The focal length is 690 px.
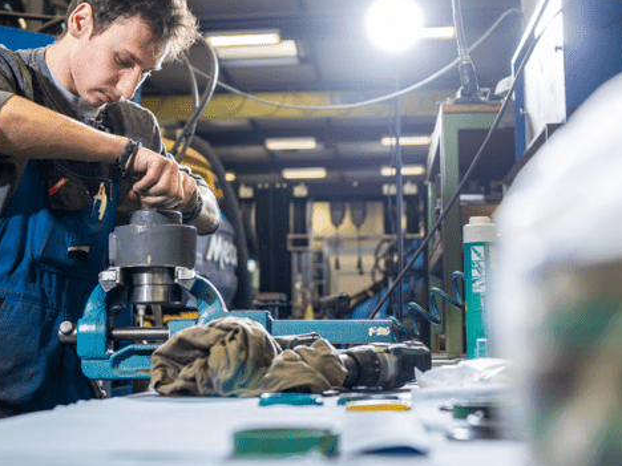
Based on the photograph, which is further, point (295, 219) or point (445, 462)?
point (295, 219)

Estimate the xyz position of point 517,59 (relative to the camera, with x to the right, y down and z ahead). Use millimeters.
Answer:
(611, -514, 1988)

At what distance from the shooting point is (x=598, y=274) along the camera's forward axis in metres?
0.23

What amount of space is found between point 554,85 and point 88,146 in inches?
39.7

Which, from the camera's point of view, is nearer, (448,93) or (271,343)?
(271,343)

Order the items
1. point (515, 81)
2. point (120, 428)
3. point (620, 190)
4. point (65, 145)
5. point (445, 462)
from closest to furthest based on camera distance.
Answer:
1. point (620, 190)
2. point (445, 462)
3. point (120, 428)
4. point (65, 145)
5. point (515, 81)

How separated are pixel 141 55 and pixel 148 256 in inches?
29.5

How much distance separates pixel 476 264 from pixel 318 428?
81 cm

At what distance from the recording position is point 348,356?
0.89 meters

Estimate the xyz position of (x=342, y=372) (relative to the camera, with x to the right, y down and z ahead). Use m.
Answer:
(0.04, 0.17, 0.85)

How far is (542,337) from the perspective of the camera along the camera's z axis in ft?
0.80

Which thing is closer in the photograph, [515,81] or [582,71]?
[582,71]

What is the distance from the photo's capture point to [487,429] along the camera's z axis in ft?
1.54

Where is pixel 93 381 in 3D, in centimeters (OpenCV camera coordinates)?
(-49, 34, 159)

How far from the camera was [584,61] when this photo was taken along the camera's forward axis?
1.39 meters

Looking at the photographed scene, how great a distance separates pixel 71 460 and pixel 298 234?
640cm

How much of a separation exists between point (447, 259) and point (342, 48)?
16.1 feet

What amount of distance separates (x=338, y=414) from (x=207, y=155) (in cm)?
362

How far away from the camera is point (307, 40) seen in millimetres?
6913

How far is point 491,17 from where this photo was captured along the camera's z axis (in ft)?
20.2

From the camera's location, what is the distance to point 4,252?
4.97 ft

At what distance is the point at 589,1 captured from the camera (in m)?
1.38

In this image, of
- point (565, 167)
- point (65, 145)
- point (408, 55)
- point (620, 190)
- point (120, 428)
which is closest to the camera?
point (620, 190)
